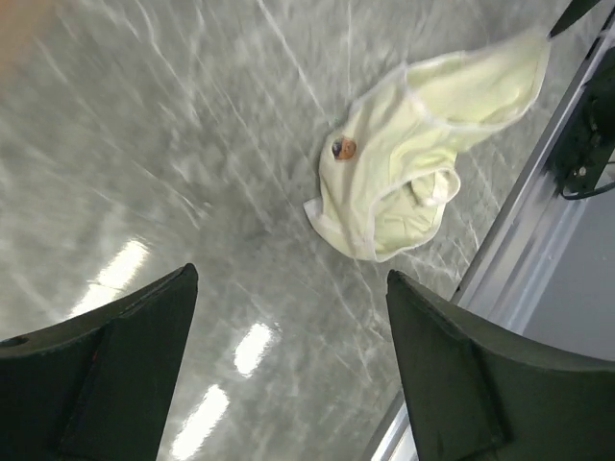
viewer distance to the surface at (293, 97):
35.2 cm
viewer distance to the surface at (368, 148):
34.5 cm
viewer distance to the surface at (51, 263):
28.9 cm
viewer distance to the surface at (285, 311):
34.0 cm
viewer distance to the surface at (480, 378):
6.8 cm
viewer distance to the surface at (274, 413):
33.4 cm
